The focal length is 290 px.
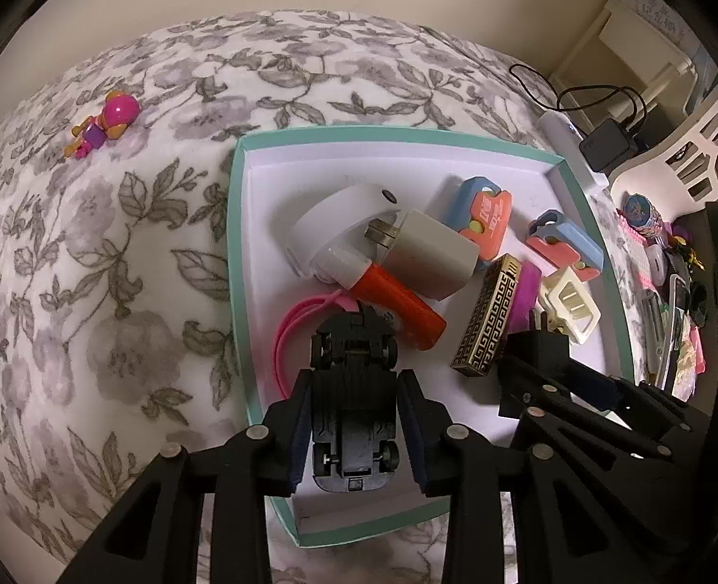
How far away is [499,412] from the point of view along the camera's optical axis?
15.5cm

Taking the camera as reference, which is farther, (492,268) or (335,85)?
(335,85)

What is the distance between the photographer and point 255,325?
150 mm

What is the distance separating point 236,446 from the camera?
0.07 meters

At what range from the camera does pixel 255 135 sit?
0.15 metres

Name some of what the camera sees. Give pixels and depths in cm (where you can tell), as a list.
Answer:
- black toy car (353, 405): 10.3 cm
- pink band (289, 329)

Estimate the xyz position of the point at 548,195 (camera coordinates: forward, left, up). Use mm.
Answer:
(233, -188, 98)

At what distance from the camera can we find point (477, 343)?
0.15m

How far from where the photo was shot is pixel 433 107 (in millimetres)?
235

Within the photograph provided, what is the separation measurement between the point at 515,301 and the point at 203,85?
12.90 inches

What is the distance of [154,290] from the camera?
0.15 metres

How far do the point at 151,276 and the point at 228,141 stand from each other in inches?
4.54

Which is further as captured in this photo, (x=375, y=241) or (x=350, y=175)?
(x=350, y=175)

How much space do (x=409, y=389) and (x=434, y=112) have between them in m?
0.25

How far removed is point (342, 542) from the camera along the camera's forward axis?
0.332 ft

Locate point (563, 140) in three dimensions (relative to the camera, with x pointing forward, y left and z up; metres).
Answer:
(0.253, -0.249, 0.187)

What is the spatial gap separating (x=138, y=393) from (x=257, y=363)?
0.274 ft

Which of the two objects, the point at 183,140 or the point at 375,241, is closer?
the point at 375,241
